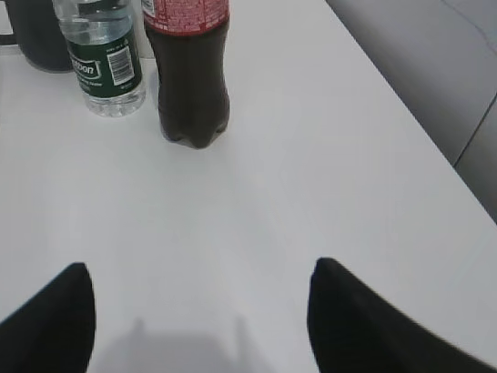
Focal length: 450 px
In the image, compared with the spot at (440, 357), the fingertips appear higher.
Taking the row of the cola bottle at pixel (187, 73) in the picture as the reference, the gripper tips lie below it.
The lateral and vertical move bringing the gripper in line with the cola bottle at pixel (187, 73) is 0.7cm left and 2.5cm up.
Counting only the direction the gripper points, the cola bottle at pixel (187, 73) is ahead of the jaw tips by 22.6cm.
